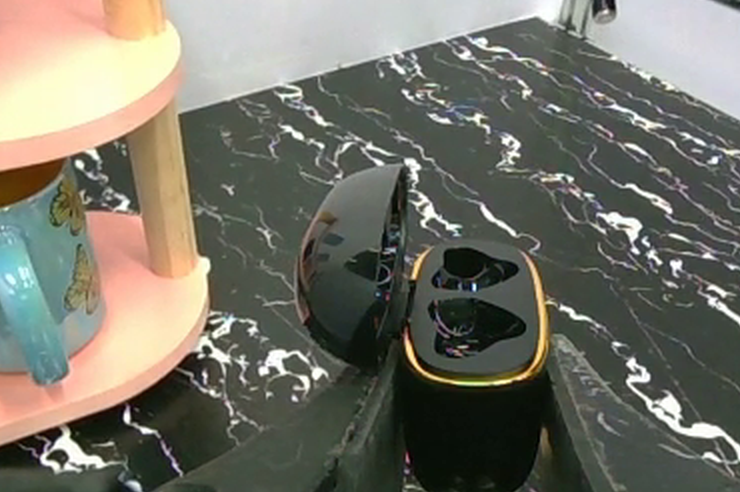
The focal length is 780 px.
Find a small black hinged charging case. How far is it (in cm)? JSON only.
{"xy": [463, 313], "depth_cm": 13.2}
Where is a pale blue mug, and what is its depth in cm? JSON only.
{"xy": [1, 253], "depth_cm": 36.4}
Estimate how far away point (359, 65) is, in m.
0.839
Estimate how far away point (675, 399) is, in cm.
52.1
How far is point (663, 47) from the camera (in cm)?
96.8
